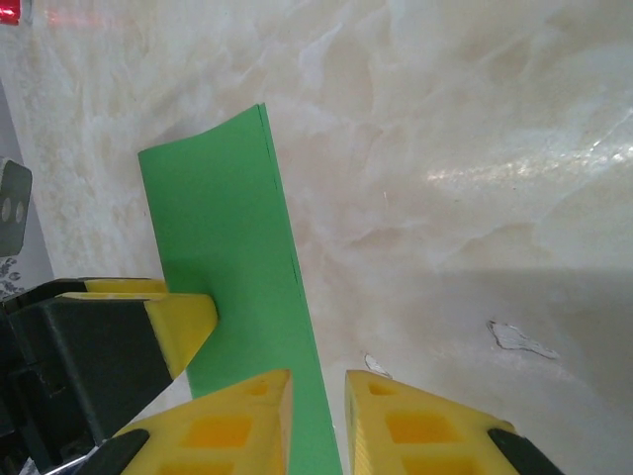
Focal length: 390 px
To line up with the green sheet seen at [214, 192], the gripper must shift left.
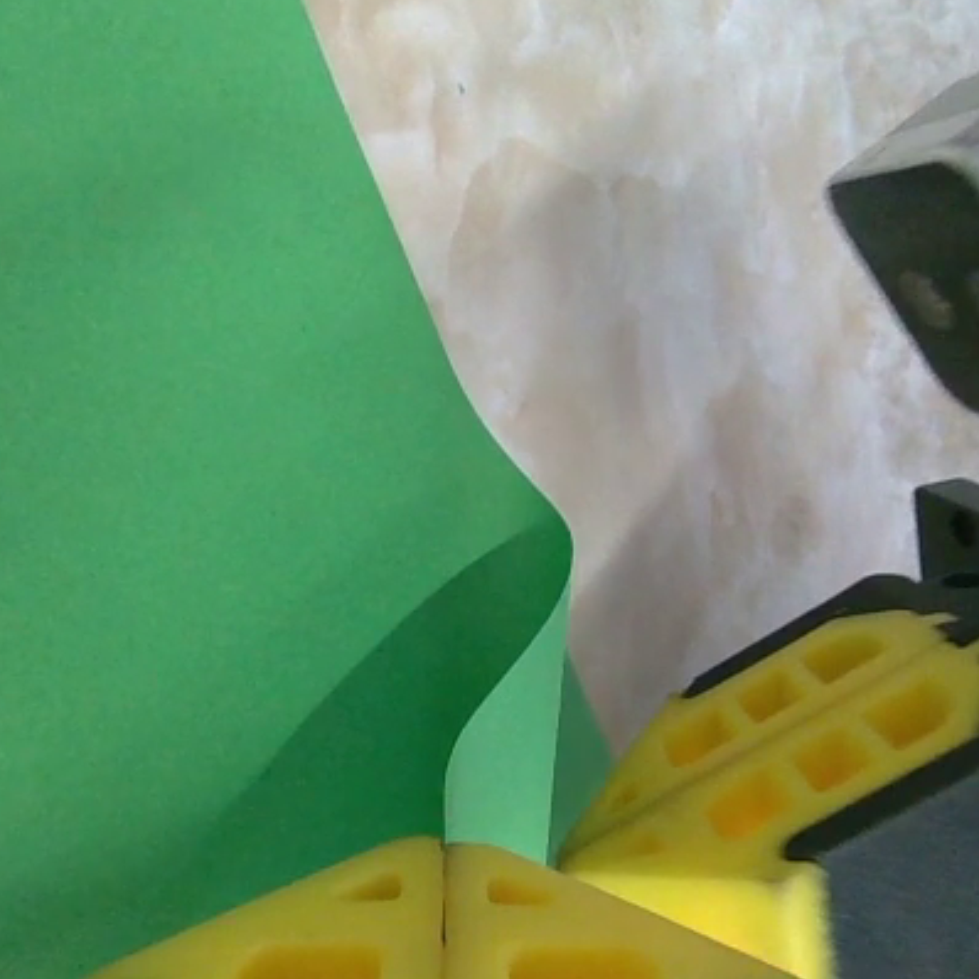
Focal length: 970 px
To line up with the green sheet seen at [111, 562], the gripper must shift left.
